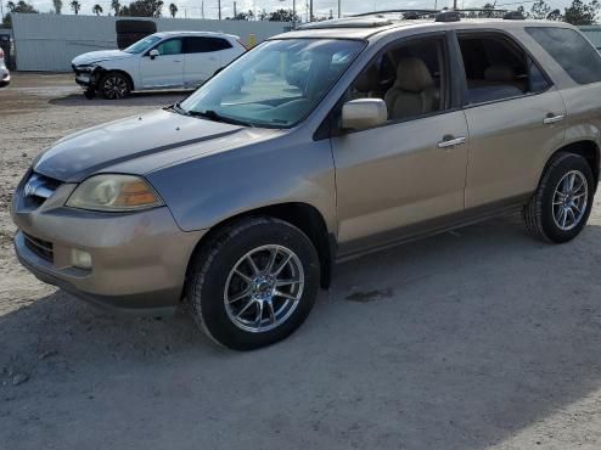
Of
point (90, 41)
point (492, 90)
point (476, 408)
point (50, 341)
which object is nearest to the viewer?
point (476, 408)

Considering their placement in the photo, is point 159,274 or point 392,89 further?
point 392,89

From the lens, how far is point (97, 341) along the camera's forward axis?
3716 mm

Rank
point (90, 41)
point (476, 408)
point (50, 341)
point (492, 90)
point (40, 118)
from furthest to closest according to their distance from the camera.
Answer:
point (90, 41), point (40, 118), point (492, 90), point (50, 341), point (476, 408)

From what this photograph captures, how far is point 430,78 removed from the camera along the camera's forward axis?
421 cm

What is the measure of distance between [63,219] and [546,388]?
8.67 ft

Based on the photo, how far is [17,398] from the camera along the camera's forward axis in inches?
125

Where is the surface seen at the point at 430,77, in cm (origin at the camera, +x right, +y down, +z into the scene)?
(90, -103, 421)

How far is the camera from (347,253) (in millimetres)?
3884

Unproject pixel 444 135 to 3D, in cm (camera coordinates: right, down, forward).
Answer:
(97, -60, 408)

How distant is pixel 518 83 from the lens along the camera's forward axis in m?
4.63

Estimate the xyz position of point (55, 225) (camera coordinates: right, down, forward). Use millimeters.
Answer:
(-1280, 2, 3277)

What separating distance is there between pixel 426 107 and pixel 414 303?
1334 millimetres

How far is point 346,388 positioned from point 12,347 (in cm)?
194

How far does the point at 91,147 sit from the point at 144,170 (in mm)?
635

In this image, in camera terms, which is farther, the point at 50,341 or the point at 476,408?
the point at 50,341

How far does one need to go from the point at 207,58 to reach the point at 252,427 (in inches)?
593

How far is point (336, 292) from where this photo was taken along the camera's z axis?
433 centimetres

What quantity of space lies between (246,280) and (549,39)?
10.7 feet

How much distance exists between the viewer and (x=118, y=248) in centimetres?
311

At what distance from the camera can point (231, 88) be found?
4.43 meters

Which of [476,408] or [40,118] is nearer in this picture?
[476,408]

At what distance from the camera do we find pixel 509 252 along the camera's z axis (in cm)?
499
